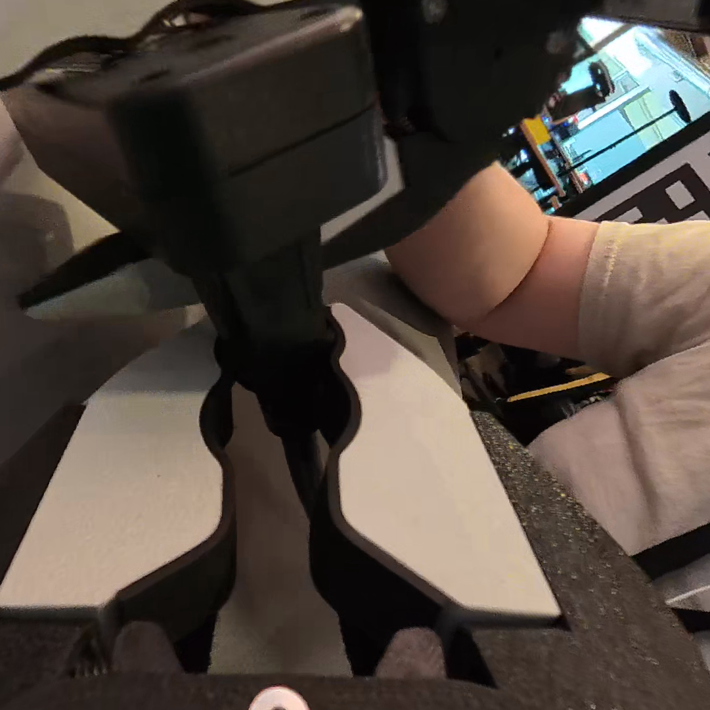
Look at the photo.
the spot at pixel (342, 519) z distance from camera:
74 mm.
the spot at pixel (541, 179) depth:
4688 mm.
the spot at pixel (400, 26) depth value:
118 mm.
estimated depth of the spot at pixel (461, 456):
88 mm.
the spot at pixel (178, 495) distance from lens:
74 mm.
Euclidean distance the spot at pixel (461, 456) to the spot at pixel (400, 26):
93 mm.
